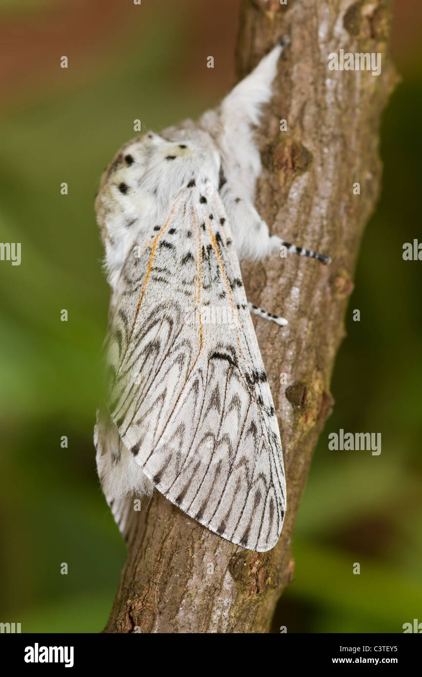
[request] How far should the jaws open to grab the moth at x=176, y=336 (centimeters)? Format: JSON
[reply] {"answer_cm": 1.6}
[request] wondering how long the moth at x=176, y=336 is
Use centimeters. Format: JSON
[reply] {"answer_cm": 3.6}
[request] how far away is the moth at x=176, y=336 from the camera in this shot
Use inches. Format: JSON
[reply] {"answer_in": 2.5}
